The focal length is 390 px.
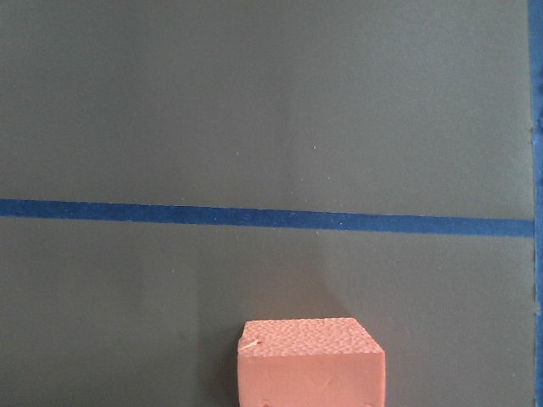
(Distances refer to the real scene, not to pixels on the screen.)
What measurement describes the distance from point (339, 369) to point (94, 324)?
13.7 cm

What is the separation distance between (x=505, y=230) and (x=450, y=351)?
0.074 m

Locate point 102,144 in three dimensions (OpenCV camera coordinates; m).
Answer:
(-0.095, -0.034, 0.222)

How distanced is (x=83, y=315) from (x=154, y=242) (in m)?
0.055

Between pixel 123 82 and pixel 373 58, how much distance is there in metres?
0.143

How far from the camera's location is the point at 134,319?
216mm

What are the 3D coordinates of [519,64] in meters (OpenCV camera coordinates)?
(0.143, -0.081, 0.225)

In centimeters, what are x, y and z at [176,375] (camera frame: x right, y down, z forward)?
(-5.1, 9.3, 21.4)

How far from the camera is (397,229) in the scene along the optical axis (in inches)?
8.64

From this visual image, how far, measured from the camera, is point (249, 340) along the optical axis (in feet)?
0.592

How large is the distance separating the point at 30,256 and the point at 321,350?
166mm

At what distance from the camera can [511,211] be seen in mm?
220

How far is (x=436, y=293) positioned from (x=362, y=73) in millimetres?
131

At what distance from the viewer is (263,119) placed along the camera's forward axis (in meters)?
0.223

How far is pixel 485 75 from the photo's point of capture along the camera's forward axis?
225mm

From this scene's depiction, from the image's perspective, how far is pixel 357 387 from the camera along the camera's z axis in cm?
15.9

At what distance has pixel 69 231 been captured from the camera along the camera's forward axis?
21.8 centimetres

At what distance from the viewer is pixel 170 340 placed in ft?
0.706
